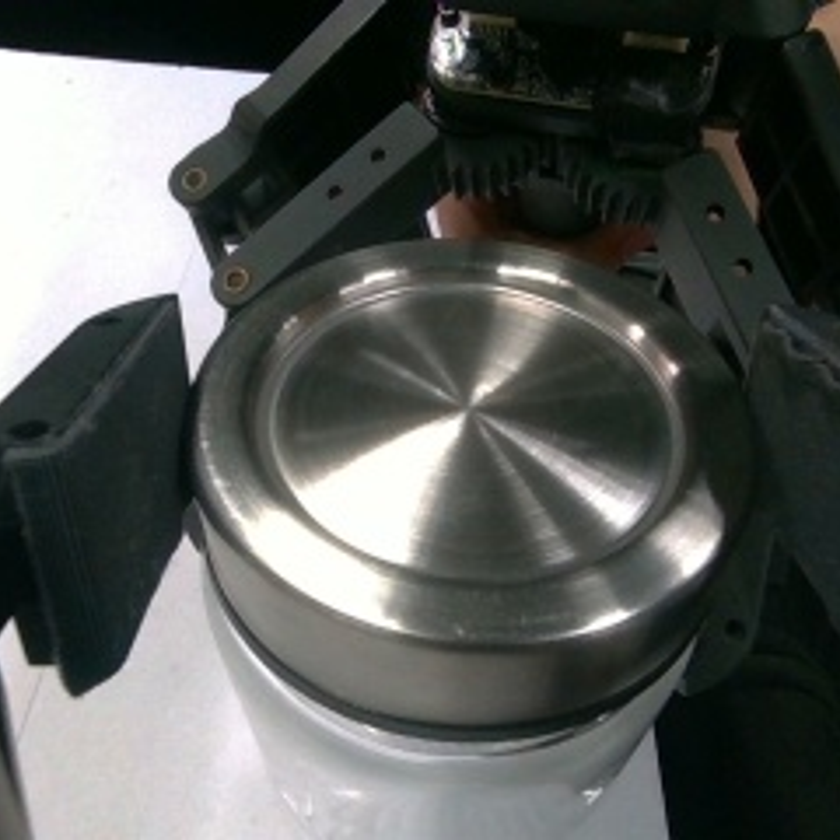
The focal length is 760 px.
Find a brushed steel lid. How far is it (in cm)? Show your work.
Pixel: (474, 425)
Edge pixels: (197, 484), (747, 484)
Size in the image = 747 − 197 = 550 px
True size ≈ 6.1 cm
Distance from the camera = focal length × true size / size in the image = 760 × 6.1 / 550 = 8.4 cm
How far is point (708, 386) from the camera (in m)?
0.092
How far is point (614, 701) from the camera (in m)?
0.091
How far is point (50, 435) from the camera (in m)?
0.071
